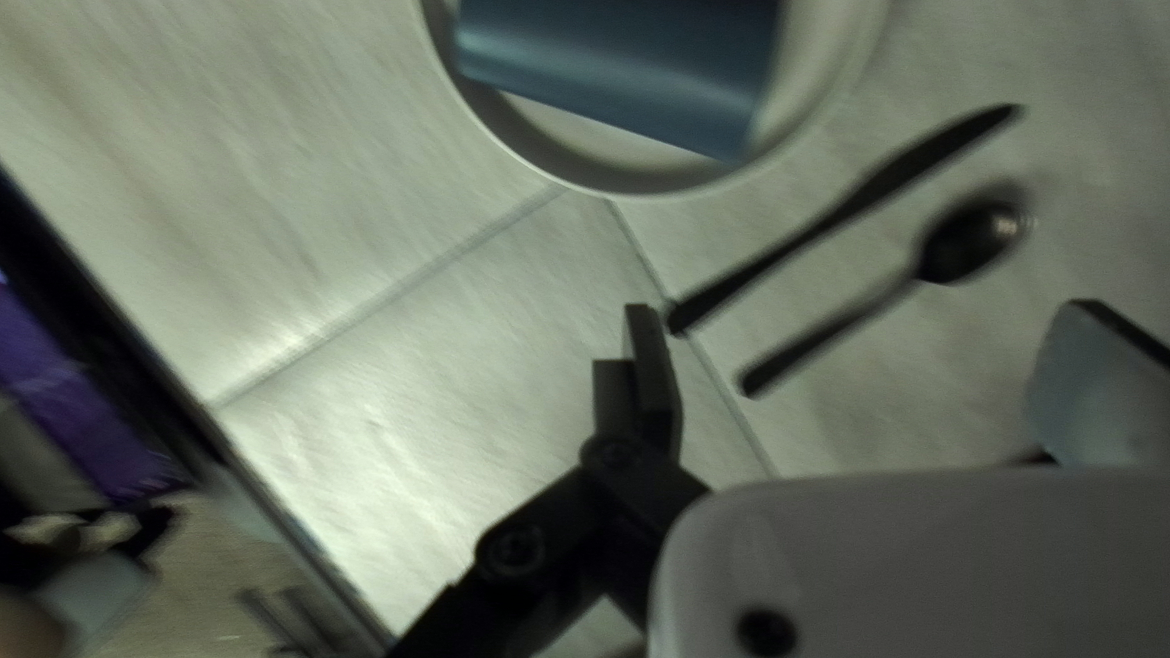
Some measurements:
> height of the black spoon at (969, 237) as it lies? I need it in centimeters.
2.2
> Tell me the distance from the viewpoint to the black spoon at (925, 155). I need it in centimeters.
38.3
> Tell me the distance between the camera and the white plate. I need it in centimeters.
36.2
